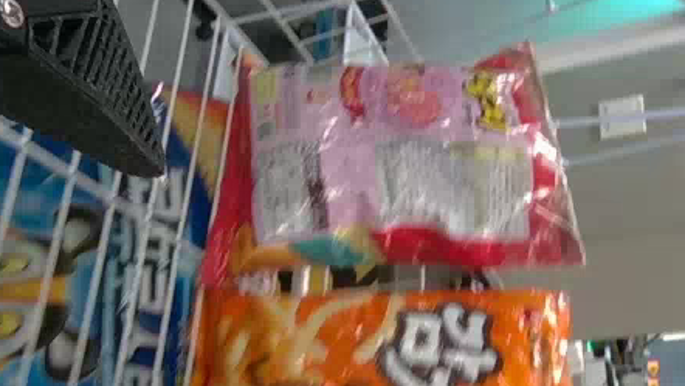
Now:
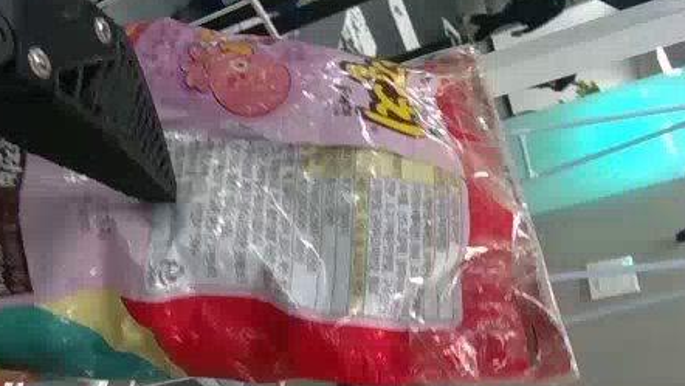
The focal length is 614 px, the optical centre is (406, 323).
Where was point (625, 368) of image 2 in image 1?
[625, 206]
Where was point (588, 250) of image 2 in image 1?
[601, 89]
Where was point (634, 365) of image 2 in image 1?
[633, 203]
